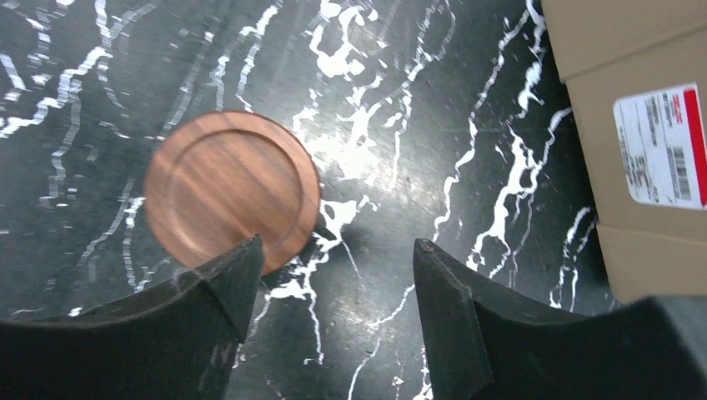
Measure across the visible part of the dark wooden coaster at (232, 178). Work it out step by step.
Real size ≈ 9.0 cm
Opposite edges: (144, 183), (319, 197)
Size in the image = sqrt((319 - 144)^2 + (197 - 183)^2) = 176 px
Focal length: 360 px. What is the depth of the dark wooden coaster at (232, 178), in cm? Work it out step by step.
Depth = focal length * real size / size in the image = 360 * 9.0 / 176 = 18.4 cm
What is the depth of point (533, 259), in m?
0.227
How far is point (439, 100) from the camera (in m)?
0.211
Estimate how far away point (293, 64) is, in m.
0.196
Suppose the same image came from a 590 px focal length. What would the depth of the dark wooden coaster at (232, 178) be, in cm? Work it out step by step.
Depth = focal length * real size / size in the image = 590 * 9.0 / 176 = 30.2 cm
